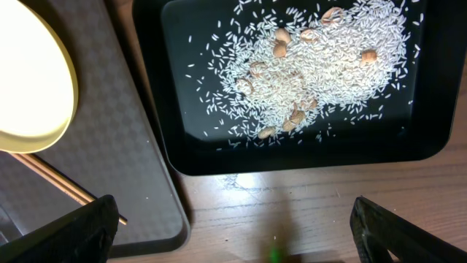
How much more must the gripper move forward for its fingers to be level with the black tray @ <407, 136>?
~0.157 meters
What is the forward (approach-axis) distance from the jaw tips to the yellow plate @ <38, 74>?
~0.203 meters
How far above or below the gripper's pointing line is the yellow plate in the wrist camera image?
up: 0.017 meters
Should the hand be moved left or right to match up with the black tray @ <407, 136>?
right
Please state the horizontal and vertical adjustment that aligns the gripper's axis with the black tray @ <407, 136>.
right: 0.189 meters, down: 0.039 meters
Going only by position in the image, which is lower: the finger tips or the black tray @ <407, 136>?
the finger tips
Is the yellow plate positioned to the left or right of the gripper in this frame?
left
